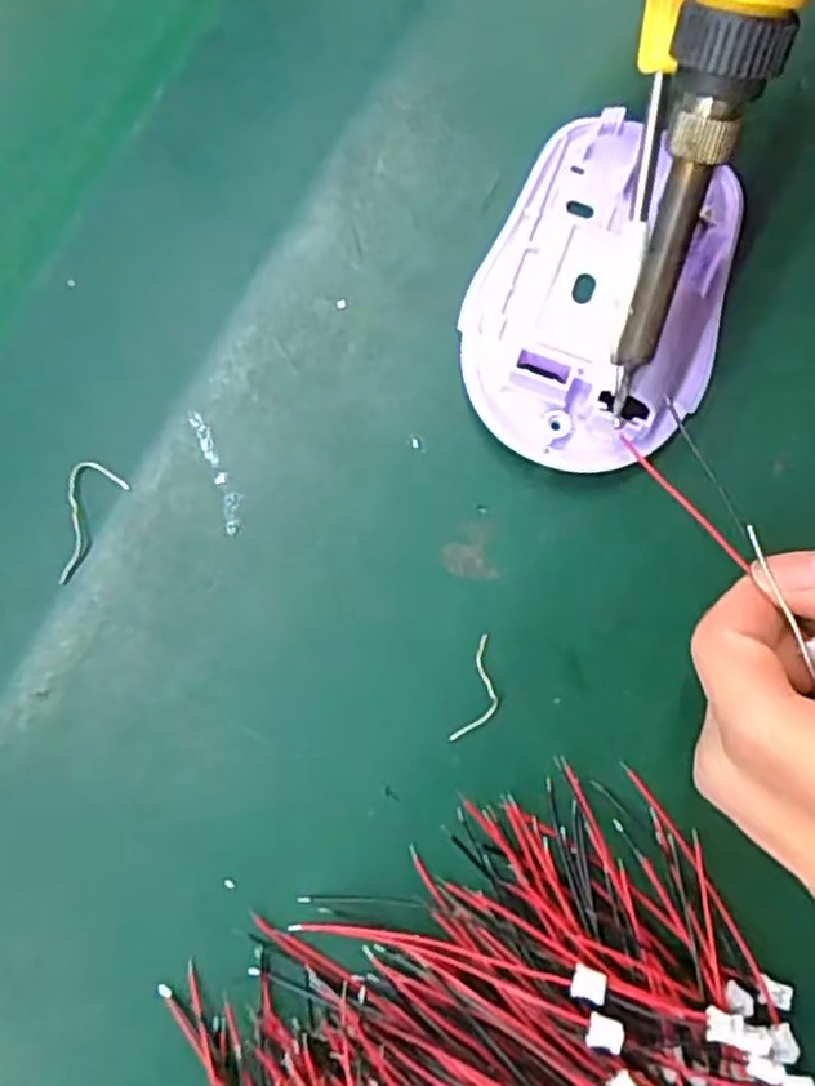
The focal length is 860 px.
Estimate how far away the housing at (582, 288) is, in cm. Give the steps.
Edge pixels: (726, 164), (559, 471)
Actual size ≈ 9.0 cm
Size in pixels = √((726 − 559)² + (471 − 164)²) = 349 px
Distance = focal length × actual size ÷ size in pixels = 860 × 9.0 ÷ 349 = 22.2 cm
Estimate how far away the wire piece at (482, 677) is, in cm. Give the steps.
Edge pixels: (487, 633), (453, 743)
Actual size ≈ 2.8 cm
Size in pixels = √((487 − 453)² + (743 − 633)²) = 115 px
Distance = focal length × actual size ÷ size in pixels = 860 × 2.8 ÷ 115 = 20.9 cm
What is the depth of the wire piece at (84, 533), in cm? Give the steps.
Edge pixels: (125, 480), (58, 583)
Actual size ≈ 3.0 cm
Size in pixels = √((125 − 58)² + (583 − 480)²) = 123 px
Distance = focal length × actual size ÷ size in pixels = 860 × 3.0 ÷ 123 = 21.0 cm
